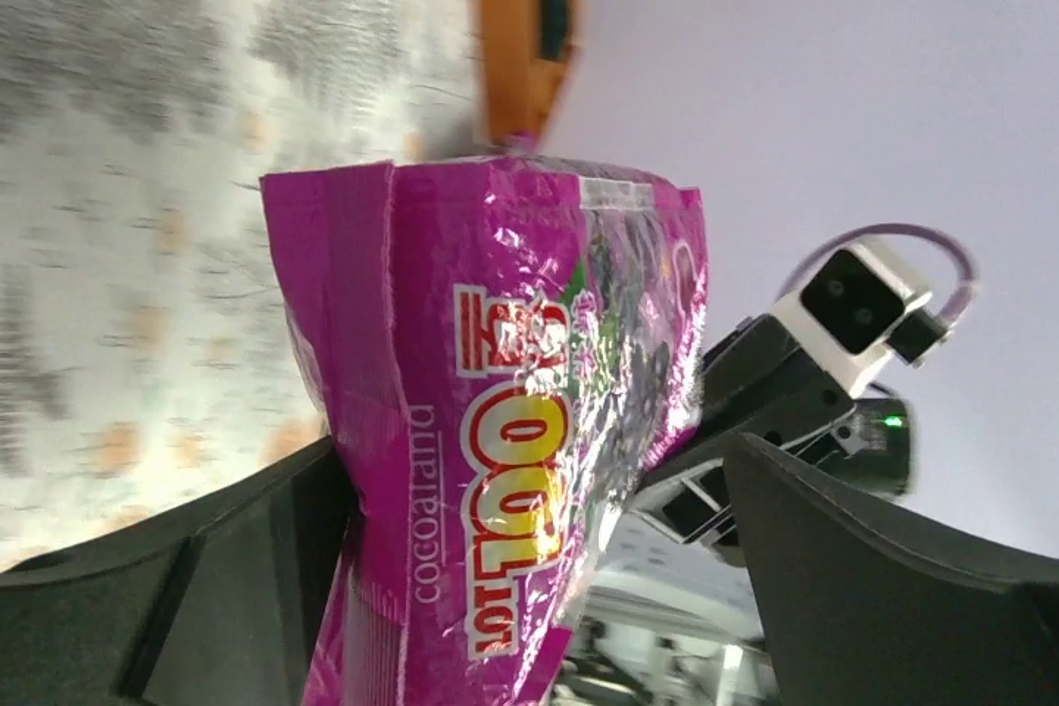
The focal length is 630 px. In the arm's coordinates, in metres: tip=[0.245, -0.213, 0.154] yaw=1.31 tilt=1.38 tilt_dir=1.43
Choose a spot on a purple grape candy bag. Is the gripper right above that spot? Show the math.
Purple grape candy bag: at (452, 312)
Where the gripper would land: (7, 353)
Gap right in the picture ≈ -0.014 m (as if seen from straight overhead; perspective puts the point's pixel right of the landing spot)
Gap up in the picture ≈ 0.047 m
Picture right, in the arm's axes = (cos(yaw), sin(yaw)) = (cos(1.31), sin(1.31)) = (0.258, 0.966)
Picture up, in the arm's axes = (-sin(yaw), cos(yaw)) = (-0.966, 0.258)
Move = gap right * picture right + gap up * picture up = -0.014 * (0.258, 0.966) + 0.047 * (-0.966, 0.258) = (-0.049, -0.001) m
Goal = tip + move = (0.245, -0.213) + (-0.049, -0.001) = (0.196, -0.214) m
Distance to move = sqrt((-0.049)^2 + (-0.001)^2) = 0.049 m
Lined up (within 0.02 m)? 0.049 >= 0.02, so no
